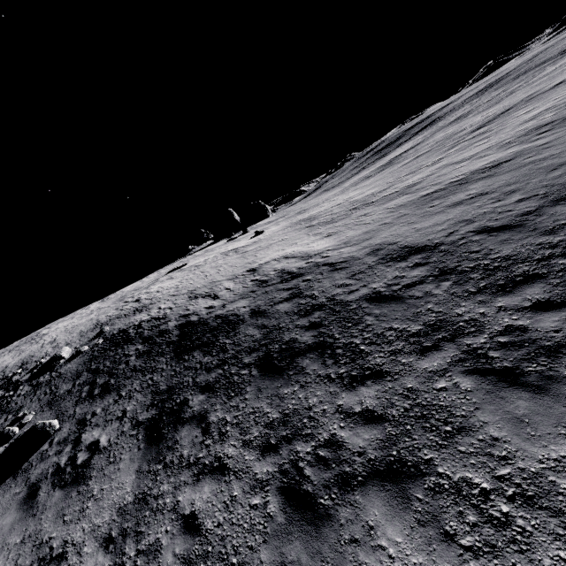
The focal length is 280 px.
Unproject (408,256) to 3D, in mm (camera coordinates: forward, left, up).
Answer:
(10391, -4595, 958)

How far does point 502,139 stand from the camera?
1748 cm

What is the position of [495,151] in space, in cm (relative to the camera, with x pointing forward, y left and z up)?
(1598, -1201, 742)

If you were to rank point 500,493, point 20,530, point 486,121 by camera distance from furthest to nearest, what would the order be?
1. point 486,121
2. point 20,530
3. point 500,493

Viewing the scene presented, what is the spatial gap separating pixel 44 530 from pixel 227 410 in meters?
5.41

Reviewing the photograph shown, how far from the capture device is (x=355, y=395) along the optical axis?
20.4ft

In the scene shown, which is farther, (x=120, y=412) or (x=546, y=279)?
(x=120, y=412)

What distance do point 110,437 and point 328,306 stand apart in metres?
8.60

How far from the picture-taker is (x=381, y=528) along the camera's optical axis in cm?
401

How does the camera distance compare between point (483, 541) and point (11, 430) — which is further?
point (11, 430)

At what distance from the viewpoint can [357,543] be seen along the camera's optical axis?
401 cm

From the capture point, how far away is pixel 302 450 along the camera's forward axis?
5.77 m

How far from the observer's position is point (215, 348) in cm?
1161

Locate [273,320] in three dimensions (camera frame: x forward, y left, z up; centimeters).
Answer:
(1132, 37, -150)

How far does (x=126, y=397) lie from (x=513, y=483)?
12233mm

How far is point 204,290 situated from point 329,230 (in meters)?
9.64

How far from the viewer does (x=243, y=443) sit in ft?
22.1

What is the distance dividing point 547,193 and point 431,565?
35.1 ft

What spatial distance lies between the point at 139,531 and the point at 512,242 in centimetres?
1156

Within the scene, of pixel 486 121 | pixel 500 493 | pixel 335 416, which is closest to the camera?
pixel 500 493

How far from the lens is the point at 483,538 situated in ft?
11.1

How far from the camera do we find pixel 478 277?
7371 mm

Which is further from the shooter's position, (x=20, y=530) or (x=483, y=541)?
(x=20, y=530)
